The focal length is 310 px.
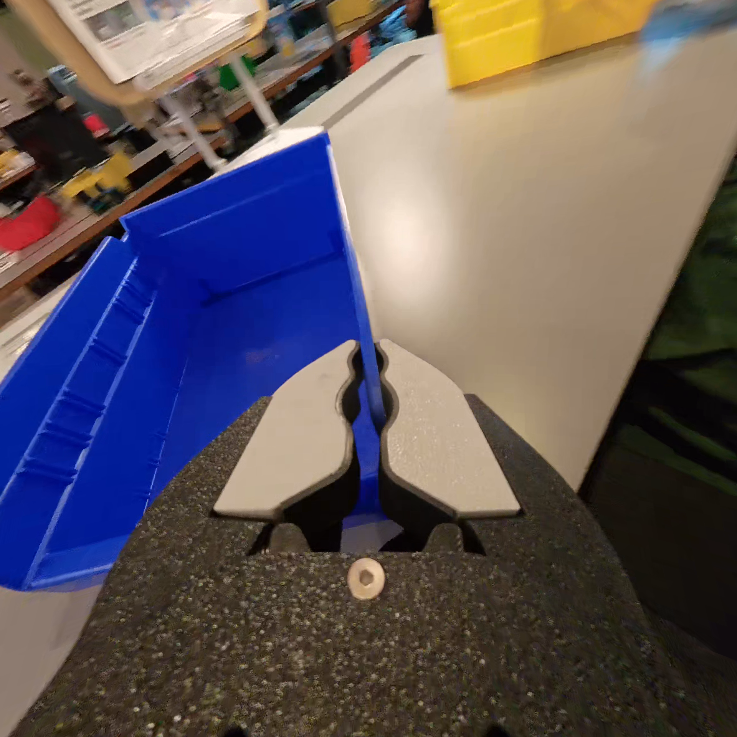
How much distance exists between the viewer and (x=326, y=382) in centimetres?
10.0

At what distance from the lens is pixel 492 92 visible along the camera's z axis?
461 mm

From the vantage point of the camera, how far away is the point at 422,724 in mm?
37

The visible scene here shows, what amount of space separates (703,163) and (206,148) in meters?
0.687

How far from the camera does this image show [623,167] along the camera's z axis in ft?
0.927

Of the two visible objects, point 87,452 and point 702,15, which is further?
point 702,15

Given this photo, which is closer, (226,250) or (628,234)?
(628,234)

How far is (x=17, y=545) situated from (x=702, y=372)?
443 millimetres

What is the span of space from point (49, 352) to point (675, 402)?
0.453m

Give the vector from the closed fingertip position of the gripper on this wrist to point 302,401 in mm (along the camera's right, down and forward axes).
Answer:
(-19, 20, -51)

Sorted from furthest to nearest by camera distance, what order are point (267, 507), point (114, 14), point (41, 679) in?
point (114, 14), point (41, 679), point (267, 507)

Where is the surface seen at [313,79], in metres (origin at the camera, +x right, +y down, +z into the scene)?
(-0.336, -1.779, 1.901)

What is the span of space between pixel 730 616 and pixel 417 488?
26.7 cm

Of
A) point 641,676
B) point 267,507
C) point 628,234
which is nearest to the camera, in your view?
point 641,676

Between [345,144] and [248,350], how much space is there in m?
0.436

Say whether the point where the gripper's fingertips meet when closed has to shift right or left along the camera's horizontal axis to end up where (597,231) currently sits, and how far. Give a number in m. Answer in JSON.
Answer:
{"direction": "right", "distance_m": 0.184}

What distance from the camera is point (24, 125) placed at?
2.065 m

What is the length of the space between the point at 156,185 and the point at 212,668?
186.5 centimetres

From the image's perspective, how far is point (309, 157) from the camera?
0.888 feet

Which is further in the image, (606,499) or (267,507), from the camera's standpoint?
(606,499)

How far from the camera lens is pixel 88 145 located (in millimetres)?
1946

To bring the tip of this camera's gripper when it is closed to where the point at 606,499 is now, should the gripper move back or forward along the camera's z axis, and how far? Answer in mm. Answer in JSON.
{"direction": "forward", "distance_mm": 89}

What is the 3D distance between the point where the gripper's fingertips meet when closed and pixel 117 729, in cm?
12.3

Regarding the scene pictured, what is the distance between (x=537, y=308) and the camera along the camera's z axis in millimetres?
224

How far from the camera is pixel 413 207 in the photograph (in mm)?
349

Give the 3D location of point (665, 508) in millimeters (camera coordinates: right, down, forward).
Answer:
(213, 100, 222)

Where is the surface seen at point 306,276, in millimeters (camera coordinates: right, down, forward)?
(-66, -97, 325)
